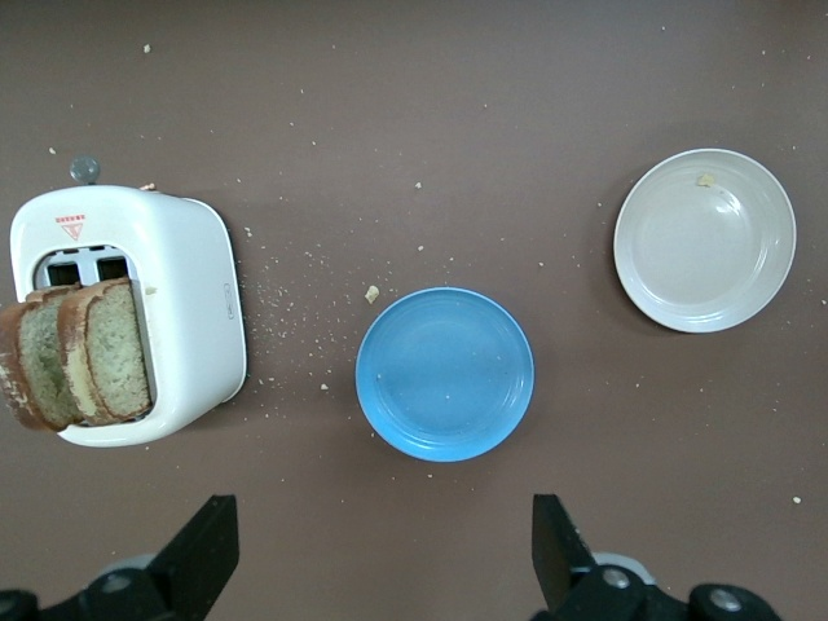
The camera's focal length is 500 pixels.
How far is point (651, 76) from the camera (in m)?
0.542
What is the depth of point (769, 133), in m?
0.546
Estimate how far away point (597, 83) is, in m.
0.543
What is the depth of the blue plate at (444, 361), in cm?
56.0
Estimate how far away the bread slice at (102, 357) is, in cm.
38.4
